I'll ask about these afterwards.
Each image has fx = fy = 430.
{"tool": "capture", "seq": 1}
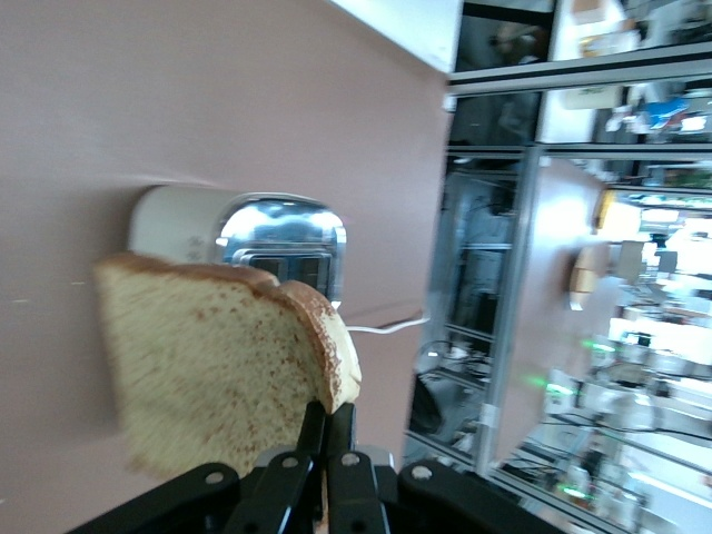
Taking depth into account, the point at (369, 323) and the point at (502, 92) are 0.517 m apart.
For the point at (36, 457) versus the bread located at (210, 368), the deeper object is the point at (36, 457).
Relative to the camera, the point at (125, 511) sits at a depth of 0.096 m.
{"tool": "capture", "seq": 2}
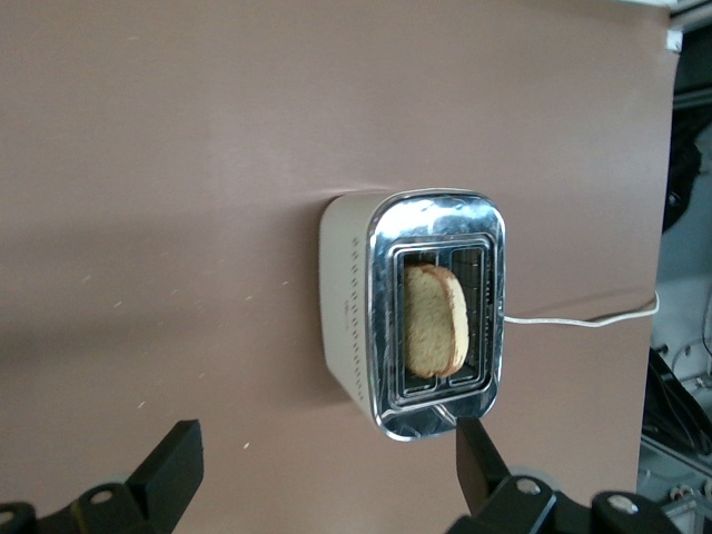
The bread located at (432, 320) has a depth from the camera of 0.398 m.
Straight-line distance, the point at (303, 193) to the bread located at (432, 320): 0.240 m.
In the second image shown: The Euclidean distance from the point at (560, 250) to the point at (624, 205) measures 0.157 m.
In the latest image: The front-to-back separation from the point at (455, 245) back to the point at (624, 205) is 0.324 m.
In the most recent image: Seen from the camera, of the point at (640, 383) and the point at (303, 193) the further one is the point at (640, 383).
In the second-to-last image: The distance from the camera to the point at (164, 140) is 0.467 m.
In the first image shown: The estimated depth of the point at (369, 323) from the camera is 0.818 m.
